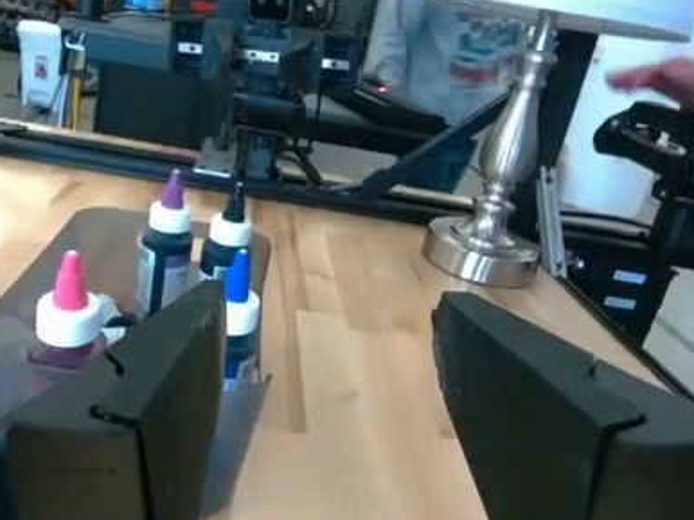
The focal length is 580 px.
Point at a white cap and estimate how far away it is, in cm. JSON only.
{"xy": [67, 326], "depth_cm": 25.9}
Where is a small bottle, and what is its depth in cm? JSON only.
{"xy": [166, 238], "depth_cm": 39.0}
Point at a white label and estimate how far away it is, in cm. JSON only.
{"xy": [626, 276], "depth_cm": 74.0}
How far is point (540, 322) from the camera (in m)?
0.494
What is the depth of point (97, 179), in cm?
60.4
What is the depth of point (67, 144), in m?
0.695
